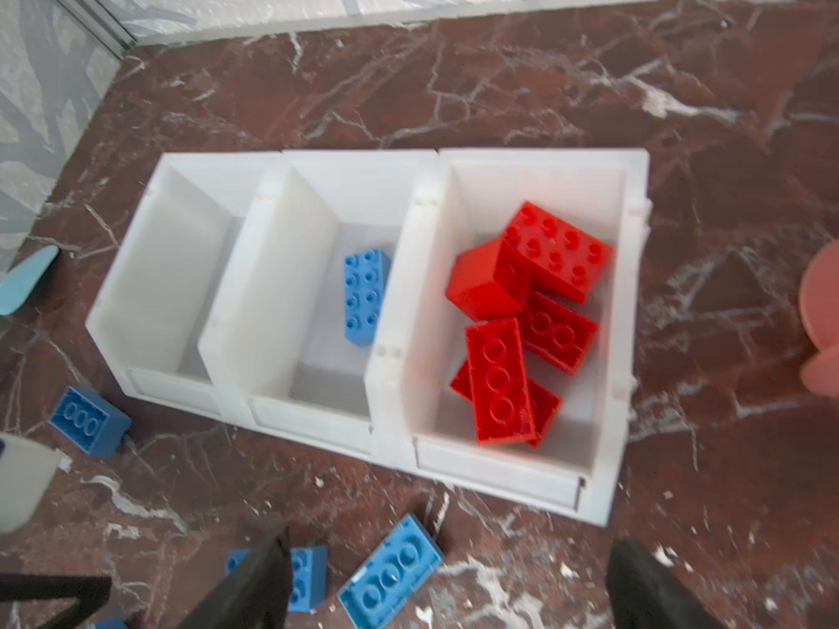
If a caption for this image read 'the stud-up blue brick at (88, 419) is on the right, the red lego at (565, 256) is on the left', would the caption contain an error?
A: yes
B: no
A
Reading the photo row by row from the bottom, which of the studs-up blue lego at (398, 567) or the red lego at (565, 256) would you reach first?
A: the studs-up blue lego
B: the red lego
A
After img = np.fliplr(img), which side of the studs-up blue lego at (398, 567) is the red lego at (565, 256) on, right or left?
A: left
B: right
A
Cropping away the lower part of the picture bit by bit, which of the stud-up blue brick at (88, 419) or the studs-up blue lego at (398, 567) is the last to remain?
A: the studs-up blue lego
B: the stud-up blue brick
B
